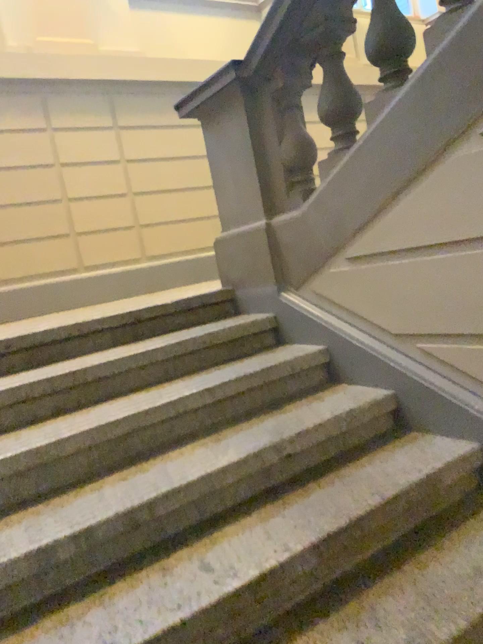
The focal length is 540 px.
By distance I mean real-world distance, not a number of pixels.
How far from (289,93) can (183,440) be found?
1.54 m

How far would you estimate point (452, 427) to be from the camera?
1826mm

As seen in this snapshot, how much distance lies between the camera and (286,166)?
7.96 feet

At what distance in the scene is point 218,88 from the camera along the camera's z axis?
8.26 ft

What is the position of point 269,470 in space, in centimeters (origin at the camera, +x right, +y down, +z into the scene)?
(9, 50, 173)

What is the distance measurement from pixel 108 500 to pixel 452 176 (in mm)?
1414

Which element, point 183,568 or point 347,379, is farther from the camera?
point 347,379

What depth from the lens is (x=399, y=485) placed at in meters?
1.57

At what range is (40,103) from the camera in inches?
181

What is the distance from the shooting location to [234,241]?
2.71 m

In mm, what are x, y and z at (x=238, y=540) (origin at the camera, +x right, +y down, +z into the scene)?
(-3, 599, 1430)

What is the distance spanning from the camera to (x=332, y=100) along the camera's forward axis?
2162 millimetres

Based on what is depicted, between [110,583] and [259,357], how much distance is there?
1134mm

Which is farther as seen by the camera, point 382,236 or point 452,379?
point 382,236

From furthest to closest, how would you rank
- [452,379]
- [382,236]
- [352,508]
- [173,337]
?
[173,337] > [382,236] > [452,379] > [352,508]

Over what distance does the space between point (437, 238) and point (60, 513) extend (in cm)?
142

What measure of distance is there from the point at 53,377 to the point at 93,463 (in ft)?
1.43

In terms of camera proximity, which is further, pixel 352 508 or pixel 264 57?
pixel 264 57

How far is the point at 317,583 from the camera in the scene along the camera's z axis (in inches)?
54.8

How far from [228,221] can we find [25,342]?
1.14m

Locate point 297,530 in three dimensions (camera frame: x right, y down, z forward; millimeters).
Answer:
(149, 569, 1421)

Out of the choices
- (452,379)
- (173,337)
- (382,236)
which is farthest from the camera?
(173,337)

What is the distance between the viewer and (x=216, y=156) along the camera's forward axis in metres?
2.76
